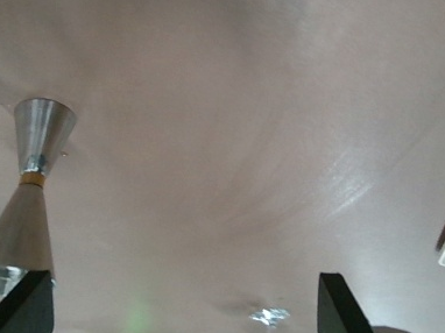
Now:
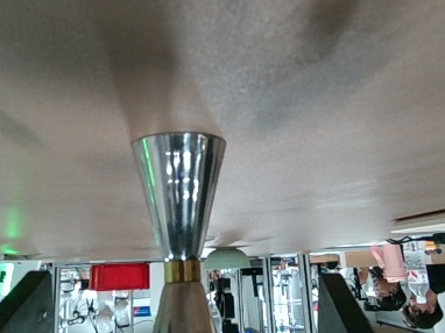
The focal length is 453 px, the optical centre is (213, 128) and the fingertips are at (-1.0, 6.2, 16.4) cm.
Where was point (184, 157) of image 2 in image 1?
[32, 109]
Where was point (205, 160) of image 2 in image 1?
[55, 115]
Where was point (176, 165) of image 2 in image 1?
[27, 113]
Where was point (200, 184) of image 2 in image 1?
[47, 127]
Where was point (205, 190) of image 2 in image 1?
[53, 133]
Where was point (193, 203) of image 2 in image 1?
[39, 135]
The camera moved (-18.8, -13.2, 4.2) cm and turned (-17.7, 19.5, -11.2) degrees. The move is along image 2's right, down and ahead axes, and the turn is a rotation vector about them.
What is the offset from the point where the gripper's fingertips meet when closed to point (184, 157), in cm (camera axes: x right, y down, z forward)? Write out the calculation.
Same point in image 1: (32, 109)
Lens distortion: small
Without the rotation = (32, 109) rotated by (17.7, -19.5, 11.2) degrees = (-187, -129)
Parallax in x = -187 - 184 = -371 px
Pixels from centre = -187 - 213 = -400 px
Depth = (focal length * move right - pixels from centre * move ahead) / parallax = (453 * (-18.8) - (-400) * 4.2) / (-371) = (-8516.4 - (-1680)) / (-371) = -6836.4 / (-371) = 18.4 cm
Right of the camera = (x - centre x) * depth / focal length = (184 - 213) * 18.4 / 453 = -1.2 cm
Down from the camera = (y - centre y) * depth / focal length = (157 - 128) * 18.4 / 453 = 1.2 cm
From the fingertips = (right, down, depth) - fingertips = (-1.2, 1.2, 18.4) - (-1.0, 6.2, 16.4) = (-0.2, -5.0, 2.0) cm
If I closed now, would that point be between the fingertips? no
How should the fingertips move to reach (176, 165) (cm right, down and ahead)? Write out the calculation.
Same point in image 1: (27, 113)
Lens distortion: small
Without the rotation = (27, 113) rotated by (17.7, -19.5, 11.2) degrees = (-195, -126)
Parallax in x = -195 - 176 = -371 px
Pixels from centre = -195 - 213 = -408 px
Depth = (focal length * move right - pixels from centre * move ahead) / parallax = (453 * (-18.8) - (-408) * 4.2) / (-371) = (-8516.4 - (-1713.6)) / (-371) = -6802.8 / (-371) = 18.3 cm
Right of the camera = (x - centre x) * depth / focal length = (176 - 213) * 18.3 / 453 = -1.5 cm
Down from the camera = (y - centre y) * depth / focal length = (165 - 128) * 18.3 / 453 = 1.5 cm
From the fingertips = (right, down, depth) - fingertips = (-1.5, 1.5, 18.3) - (-1.0, 6.2, 16.4) = (-0.5, -4.7, 1.9) cm
If I closed now, would that point be between the fingertips? no
